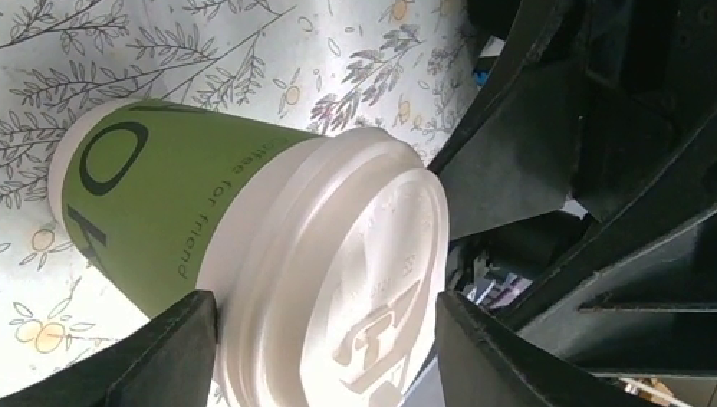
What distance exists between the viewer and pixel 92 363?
3.76 inches

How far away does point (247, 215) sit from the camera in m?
0.152

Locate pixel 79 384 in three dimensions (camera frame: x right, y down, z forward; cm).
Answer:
(-3.9, 2.6, 8.5)

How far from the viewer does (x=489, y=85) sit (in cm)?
20.8

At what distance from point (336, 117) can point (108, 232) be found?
0.169 metres

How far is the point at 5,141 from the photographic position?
200mm

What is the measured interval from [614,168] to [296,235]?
122mm

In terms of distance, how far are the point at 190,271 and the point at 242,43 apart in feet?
0.453

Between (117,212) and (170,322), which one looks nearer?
(170,322)

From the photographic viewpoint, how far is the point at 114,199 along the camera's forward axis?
18.5cm

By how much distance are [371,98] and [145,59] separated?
0.148m

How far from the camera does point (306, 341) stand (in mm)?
146

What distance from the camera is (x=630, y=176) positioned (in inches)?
8.07

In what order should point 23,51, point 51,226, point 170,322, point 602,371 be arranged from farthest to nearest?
point 51,226
point 23,51
point 602,371
point 170,322

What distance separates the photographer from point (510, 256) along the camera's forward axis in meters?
0.495

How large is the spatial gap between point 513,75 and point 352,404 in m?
0.113

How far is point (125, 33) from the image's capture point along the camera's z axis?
0.222 meters

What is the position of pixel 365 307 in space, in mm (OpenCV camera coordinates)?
(2, 28, 165)

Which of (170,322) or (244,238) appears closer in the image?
(170,322)

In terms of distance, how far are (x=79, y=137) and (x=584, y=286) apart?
16.8 centimetres

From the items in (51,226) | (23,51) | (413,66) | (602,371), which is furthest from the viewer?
(413,66)

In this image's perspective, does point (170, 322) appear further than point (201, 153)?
No

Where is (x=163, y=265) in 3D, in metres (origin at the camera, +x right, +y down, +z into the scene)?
(-0.053, 0.017, 0.167)
